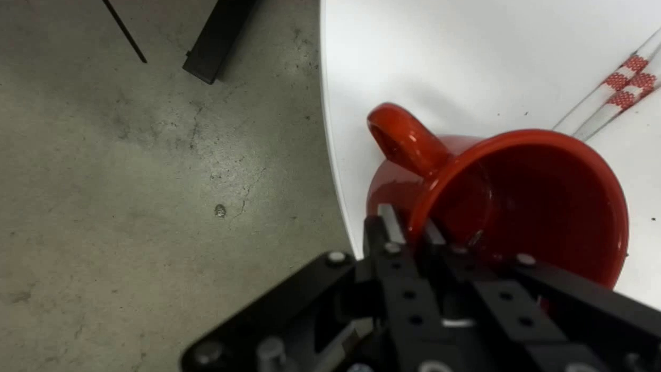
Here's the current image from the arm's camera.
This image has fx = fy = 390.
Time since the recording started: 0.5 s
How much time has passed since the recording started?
0.5 s have passed since the recording started.

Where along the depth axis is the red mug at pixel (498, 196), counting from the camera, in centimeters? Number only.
21.5

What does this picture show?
A black robotic gripper is at a red mug on a white surface, with a grey floor to the left.

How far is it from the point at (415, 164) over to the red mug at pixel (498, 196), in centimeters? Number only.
8.2

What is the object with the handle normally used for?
Holding drinks

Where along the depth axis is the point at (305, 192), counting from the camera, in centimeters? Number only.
102.7

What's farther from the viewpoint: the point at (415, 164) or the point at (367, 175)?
point at (367, 175)

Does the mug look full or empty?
The mug looks empty.

